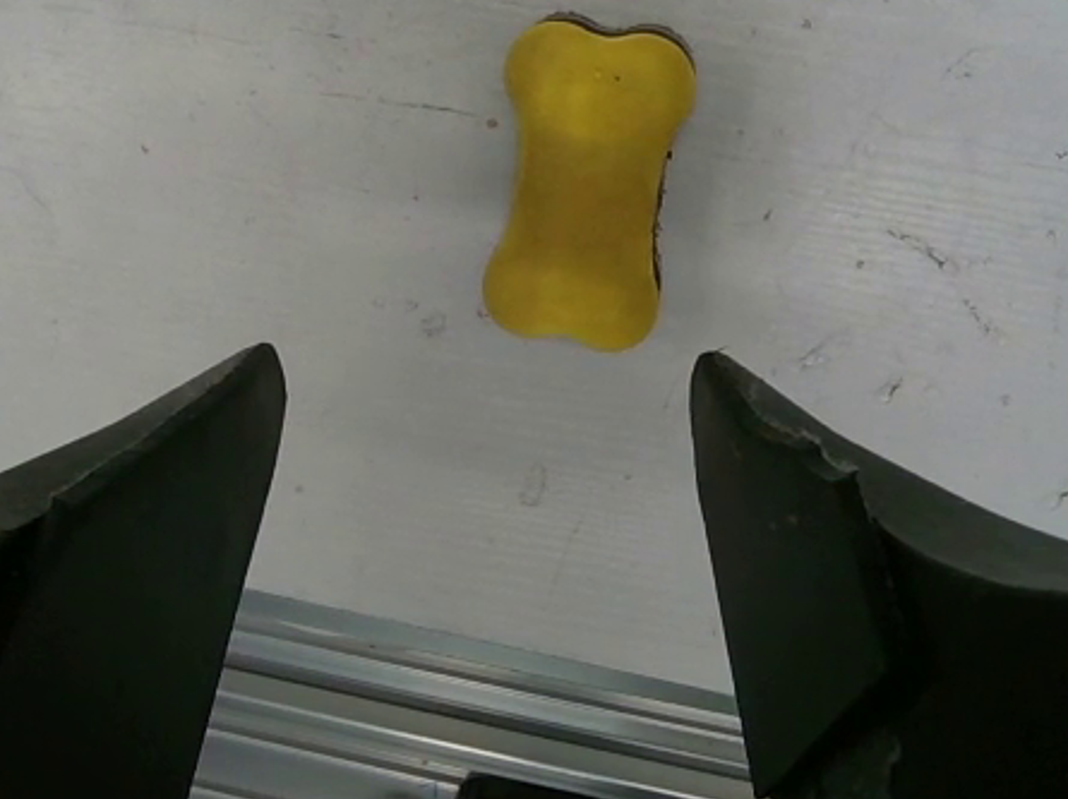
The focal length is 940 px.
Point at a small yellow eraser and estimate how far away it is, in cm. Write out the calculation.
Position in the image: (601, 97)
Edges: (562, 334), (607, 32)
Size in pixels = √((607 − 562)² + (334 − 32)²) = 305 px
Physical size ≈ 6.8 cm
Depth = focal length × physical size / size in pixels = 940 × 6.8 / 305 = 21.0 cm
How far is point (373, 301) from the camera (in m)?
0.24
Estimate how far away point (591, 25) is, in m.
0.21
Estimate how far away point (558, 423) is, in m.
0.25
